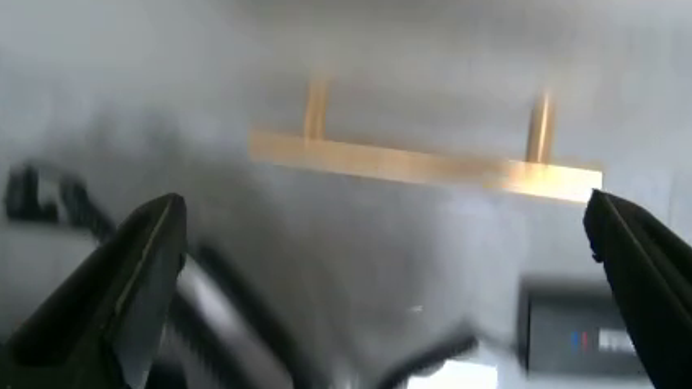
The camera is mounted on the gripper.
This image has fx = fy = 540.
> Does point (427, 239) fall at a range of less than 0.3 m from the camera? Write 1 for yes and 0 for no.
0
> What's the depth to point (146, 108) in m?
0.76
> Find out if point (26, 53) is farther than 1.1 m from the camera
Write 1 for yes and 0 for no.
0
> How far does point (408, 201) lie from the point of view of this shot in m?
0.69
> Compute the depth of point (30, 67) in camera coordinates. (Unit: m)
0.78
> what depth is point (381, 316) at
(Unit: m)
0.71
